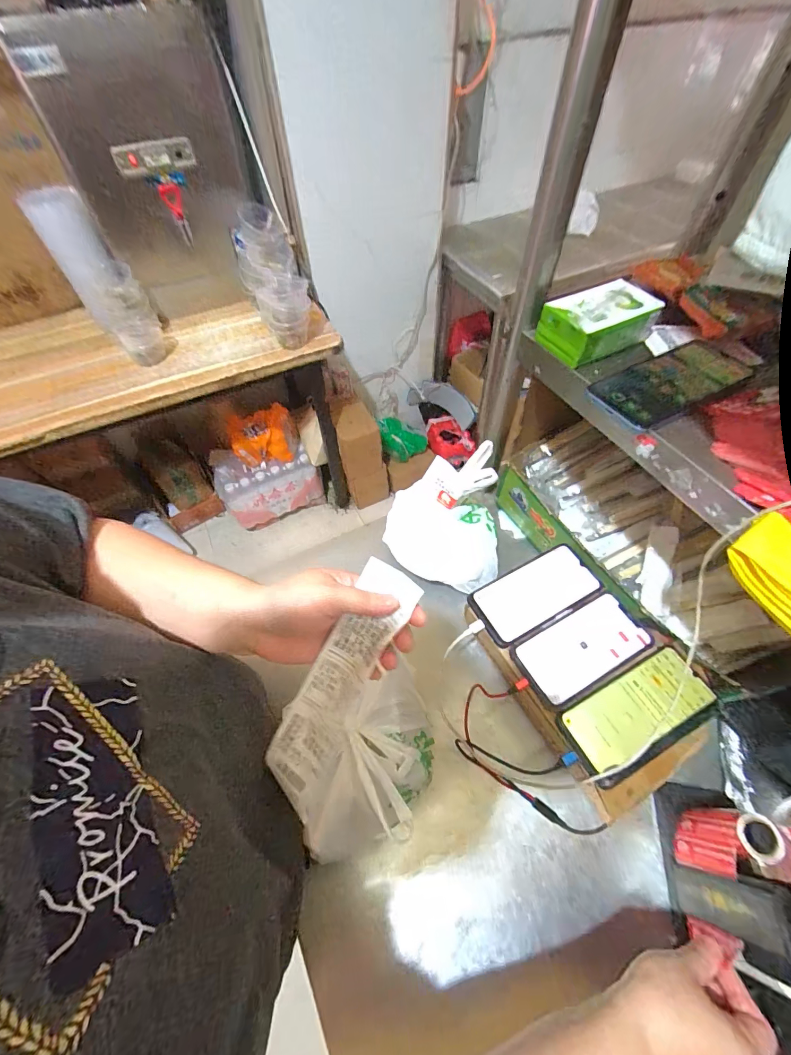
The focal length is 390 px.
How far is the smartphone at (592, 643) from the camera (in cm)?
45.8
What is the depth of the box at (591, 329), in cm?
42.3
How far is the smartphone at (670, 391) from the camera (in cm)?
38.9
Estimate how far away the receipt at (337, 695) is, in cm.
31.7
